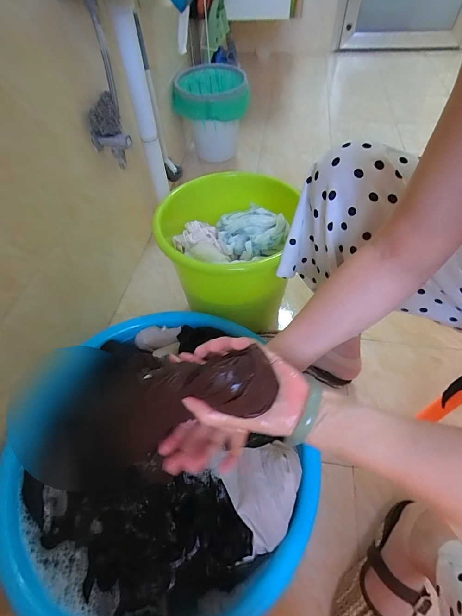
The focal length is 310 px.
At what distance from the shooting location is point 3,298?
49.9 centimetres

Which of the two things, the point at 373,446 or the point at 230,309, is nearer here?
the point at 373,446

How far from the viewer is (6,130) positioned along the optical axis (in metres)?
0.465

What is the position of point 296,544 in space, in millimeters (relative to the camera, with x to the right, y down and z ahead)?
(85, 311, 408)

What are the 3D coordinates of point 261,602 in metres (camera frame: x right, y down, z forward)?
(0.037, 0.361, 0.381)

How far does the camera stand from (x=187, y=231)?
708 millimetres

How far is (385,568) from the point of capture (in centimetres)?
49.0

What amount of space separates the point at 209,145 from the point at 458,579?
4.380 feet

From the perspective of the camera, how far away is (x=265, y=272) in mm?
564

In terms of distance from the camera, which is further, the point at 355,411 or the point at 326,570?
the point at 326,570

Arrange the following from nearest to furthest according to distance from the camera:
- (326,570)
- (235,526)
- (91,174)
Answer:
(235,526), (326,570), (91,174)

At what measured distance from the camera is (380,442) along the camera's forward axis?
26.4 centimetres

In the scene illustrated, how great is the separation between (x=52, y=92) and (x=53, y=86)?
0.011 metres

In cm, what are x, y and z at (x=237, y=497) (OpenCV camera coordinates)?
(1.0, 27.2, 44.7)

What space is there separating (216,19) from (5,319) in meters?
1.382

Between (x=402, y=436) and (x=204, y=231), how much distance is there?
21.81 inches

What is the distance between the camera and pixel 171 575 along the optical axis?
0.414m

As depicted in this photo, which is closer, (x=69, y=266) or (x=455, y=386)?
(x=455, y=386)

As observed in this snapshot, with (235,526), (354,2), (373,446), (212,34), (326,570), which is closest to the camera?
(373,446)

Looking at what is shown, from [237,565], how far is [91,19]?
92.7cm

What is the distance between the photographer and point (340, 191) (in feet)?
1.379

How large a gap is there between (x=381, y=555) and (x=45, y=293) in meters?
0.728

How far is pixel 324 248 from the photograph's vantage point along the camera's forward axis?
1.554 feet
